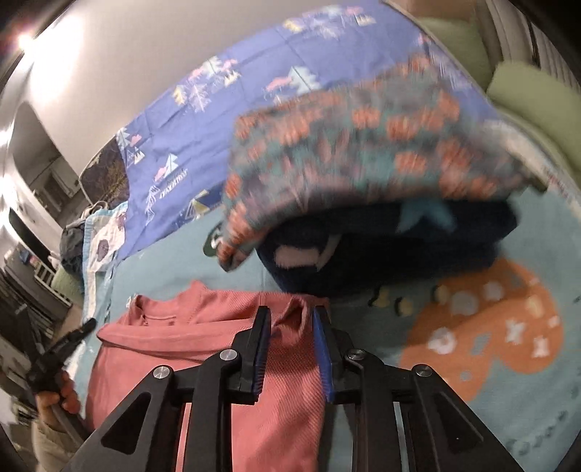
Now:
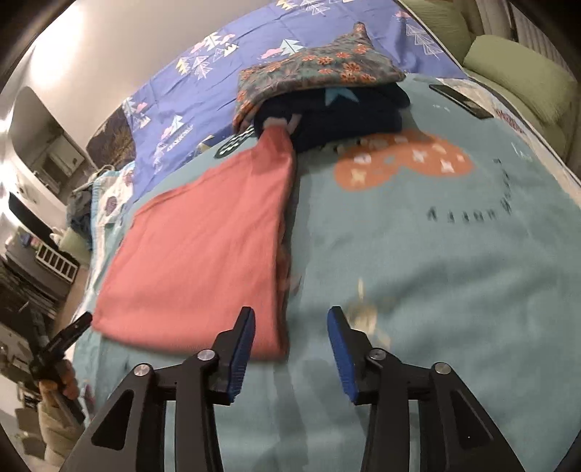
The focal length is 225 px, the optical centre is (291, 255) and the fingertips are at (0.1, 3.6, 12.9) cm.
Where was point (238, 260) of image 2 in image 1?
out of view
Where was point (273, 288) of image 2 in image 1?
out of view
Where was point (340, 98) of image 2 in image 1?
[424, 221]
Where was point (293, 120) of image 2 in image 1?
[329, 247]
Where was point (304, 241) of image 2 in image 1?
out of view
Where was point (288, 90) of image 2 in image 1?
[331, 207]
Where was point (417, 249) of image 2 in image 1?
out of view
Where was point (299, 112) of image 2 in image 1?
[339, 232]
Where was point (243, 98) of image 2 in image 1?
[236, 195]
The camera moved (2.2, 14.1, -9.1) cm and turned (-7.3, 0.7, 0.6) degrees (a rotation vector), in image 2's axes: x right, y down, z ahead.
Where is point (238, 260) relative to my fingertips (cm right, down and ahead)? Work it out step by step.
Match in image 1: out of view, so can't triangulate
Depth by eye ~ 19.3 cm
Right of the camera = (x - centre x) * depth / focal length = (238 - 291) * 19.3 / 225 = -4.5 cm
Down from the camera = (y - centre y) * depth / focal length = (260 - 255) * 19.3 / 225 = 0.4 cm
Offset = (right, down, depth) - fingertips = (-4.5, 0.4, 19.3) - (0.1, 3.6, 12.9) = (-4.6, -3.2, 6.4) cm
Would the fingertips close on that exact spot? no
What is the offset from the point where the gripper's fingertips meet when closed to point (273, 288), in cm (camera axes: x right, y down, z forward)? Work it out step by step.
Match in image 1: out of view, so can't triangulate
Depth by eye ~ 16.4 cm
Right of the camera = (x - centre x) * depth / focal length = (273 - 291) * 16.4 / 225 = -1.3 cm
Down from the camera = (y - centre y) * depth / focal length = (288 - 255) * 16.4 / 225 = 2.4 cm
Offset = (right, down, depth) - fingertips = (-1.3, 2.4, 16.4) - (0.1, 3.6, 12.9) = (-1.4, -1.2, 3.5) cm
Would the fingertips close on that exact spot? no
